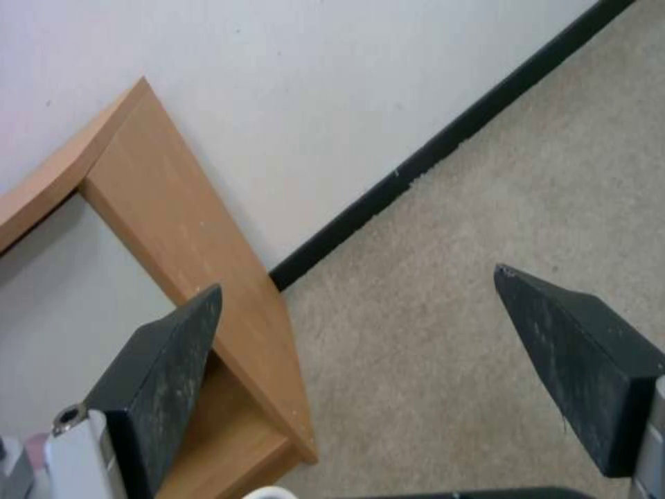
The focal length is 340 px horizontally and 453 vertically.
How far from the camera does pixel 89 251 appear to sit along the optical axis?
0.325m

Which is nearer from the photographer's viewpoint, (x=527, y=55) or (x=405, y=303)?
(x=405, y=303)

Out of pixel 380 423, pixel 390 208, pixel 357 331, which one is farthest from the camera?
pixel 390 208

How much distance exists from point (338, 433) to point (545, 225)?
0.463 metres

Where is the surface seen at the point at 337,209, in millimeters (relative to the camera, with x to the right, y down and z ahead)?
(12, -78, 838)

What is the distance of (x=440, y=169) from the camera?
2.753ft

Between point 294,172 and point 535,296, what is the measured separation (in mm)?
691

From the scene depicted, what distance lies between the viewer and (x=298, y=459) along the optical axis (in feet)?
1.800

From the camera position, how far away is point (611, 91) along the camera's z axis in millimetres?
721

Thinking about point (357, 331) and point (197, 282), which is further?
point (357, 331)

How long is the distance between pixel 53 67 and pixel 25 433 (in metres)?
0.432

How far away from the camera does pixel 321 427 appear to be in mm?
580

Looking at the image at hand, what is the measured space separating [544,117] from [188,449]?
91.0cm

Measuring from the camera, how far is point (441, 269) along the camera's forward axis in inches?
25.95

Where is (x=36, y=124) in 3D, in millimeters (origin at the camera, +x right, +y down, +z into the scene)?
(-506, -163, 570)

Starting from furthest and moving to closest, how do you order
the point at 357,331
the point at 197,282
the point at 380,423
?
the point at 357,331
the point at 380,423
the point at 197,282

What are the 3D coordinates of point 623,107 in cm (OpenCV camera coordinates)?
(59.8, -22.2, 68.0)

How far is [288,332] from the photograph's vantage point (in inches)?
27.97

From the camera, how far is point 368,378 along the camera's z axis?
59.6 centimetres

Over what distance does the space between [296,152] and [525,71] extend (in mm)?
610

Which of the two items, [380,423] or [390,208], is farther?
[390,208]

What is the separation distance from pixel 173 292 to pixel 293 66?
0.453m

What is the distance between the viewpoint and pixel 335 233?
2.792 ft
